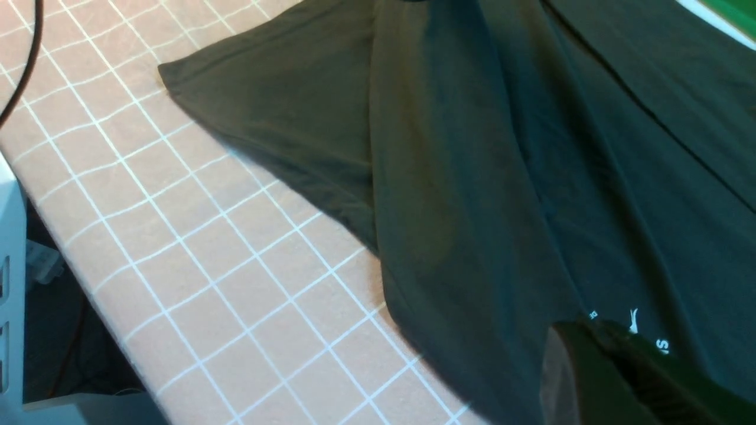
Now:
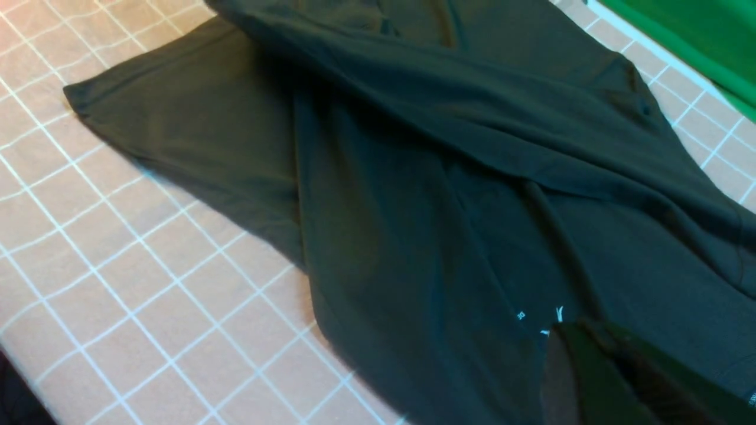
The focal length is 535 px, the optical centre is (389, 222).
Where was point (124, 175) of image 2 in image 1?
[210, 152]
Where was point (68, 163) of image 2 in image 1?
[160, 137]
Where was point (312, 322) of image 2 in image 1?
[381, 304]
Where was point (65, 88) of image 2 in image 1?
[159, 67]
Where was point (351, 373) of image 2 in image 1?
[417, 357]
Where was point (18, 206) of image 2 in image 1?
[114, 175]
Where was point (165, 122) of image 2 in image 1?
[250, 103]
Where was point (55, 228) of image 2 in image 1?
[146, 198]
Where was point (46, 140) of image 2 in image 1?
[140, 115]
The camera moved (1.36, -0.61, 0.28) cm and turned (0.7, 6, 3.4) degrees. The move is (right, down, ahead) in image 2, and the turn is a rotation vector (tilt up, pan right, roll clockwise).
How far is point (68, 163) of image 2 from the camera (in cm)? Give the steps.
Match in image 1: (160, 137)
Lens distortion: small
With the camera's turn undone = (160, 137) rotated by (-0.7, -6, -3.4) degrees = (86, 155)
Disparity in x = 86 − 68 = 18 px
Pixels from centre = 86 − 389 = -303 px
Depth = (focal length × move right − pixels from centre × move ahead) ÷ disparity = (535 × 1.36 − (-303) × 0.28) ÷ 18 = (727.6 − (-84.84)) ÷ 18 = 812.44 ÷ 18 = 45.1 cm
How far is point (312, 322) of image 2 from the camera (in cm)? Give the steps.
Match in image 1: (381, 304)
Lens distortion: small
With the camera's turn undone = (381, 304) rotated by (-0.7, -6, -3.4) degrees = (330, 313)
Disparity in x = 330 − 312 = 18 px
Pixels from centre = 330 − 389 = -59 px
Depth = (focal length × move right − pixels from centre × move ahead) ÷ disparity = (535 × 1.36 − (-59) × 0.28) ÷ 18 = (727.6 − (-16.52)) ÷ 18 = 744.12 ÷ 18 = 41.3 cm
